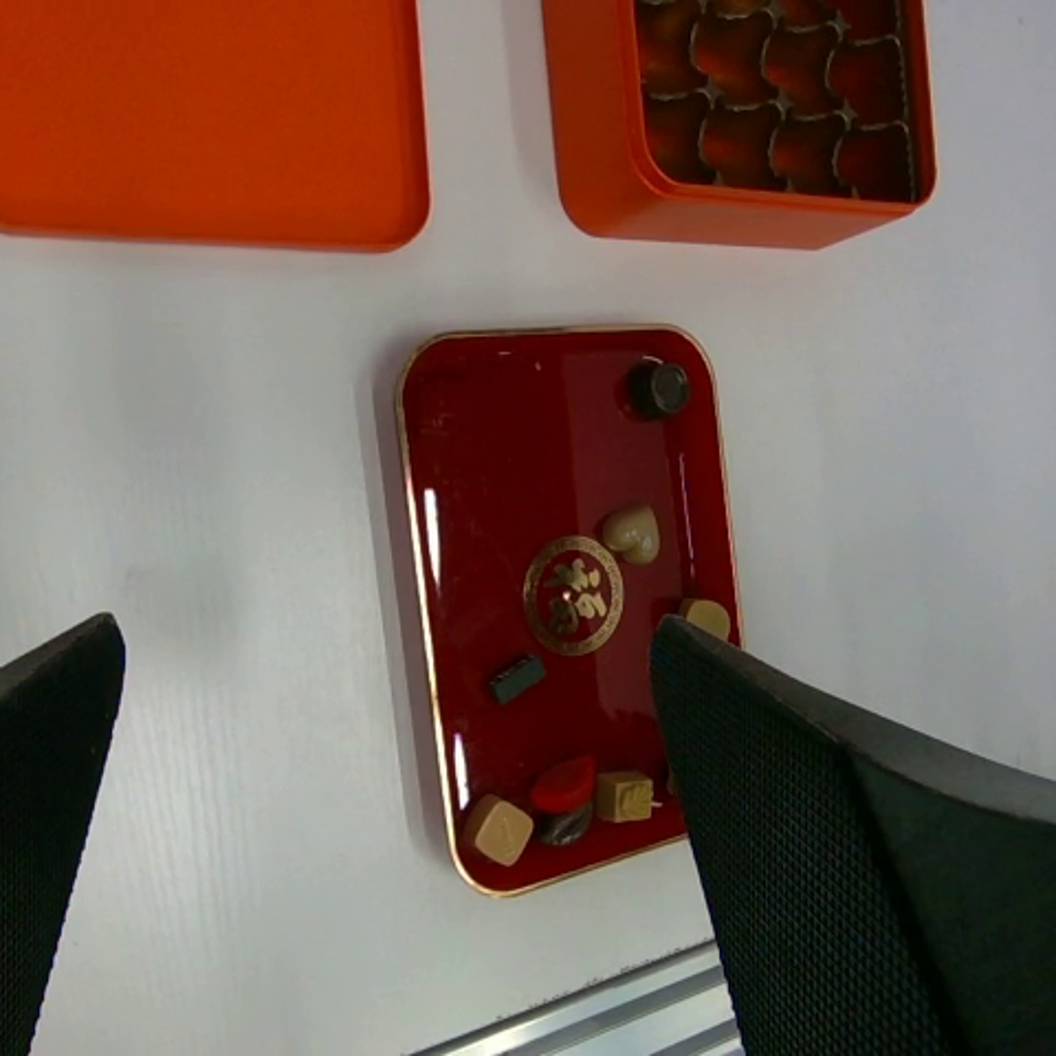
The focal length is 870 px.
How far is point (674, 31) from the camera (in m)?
0.377
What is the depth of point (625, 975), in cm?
41.1
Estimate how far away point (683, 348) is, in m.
0.412
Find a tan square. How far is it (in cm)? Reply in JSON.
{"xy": [625, 790], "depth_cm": 39.3}
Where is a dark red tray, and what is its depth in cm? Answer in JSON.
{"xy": [526, 445], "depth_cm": 39.0}
